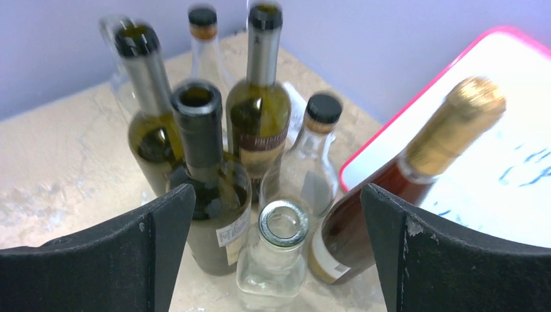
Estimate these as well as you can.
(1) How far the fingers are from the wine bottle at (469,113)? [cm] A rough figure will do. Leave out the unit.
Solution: 11
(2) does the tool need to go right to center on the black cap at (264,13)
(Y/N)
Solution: N
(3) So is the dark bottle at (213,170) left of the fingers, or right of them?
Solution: left
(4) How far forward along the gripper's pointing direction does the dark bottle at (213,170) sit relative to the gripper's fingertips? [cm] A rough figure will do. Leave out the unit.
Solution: 5
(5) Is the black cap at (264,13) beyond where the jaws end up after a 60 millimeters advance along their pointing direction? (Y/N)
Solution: Y
